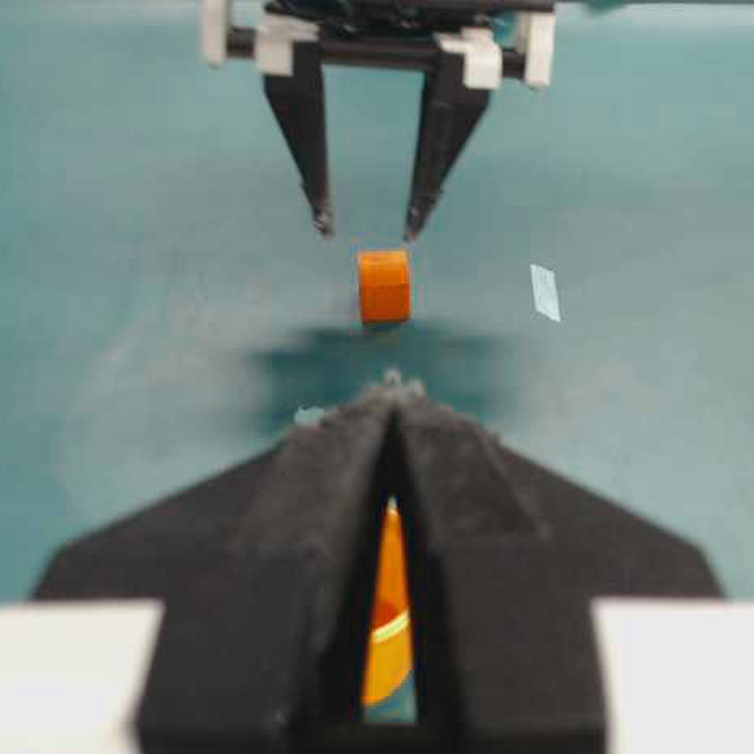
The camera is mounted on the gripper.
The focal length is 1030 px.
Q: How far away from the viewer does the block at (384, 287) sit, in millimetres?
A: Looks like 474mm.
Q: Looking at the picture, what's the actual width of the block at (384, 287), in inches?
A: Just about 1.0in.
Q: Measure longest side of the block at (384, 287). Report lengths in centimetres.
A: Estimated 3.6cm.
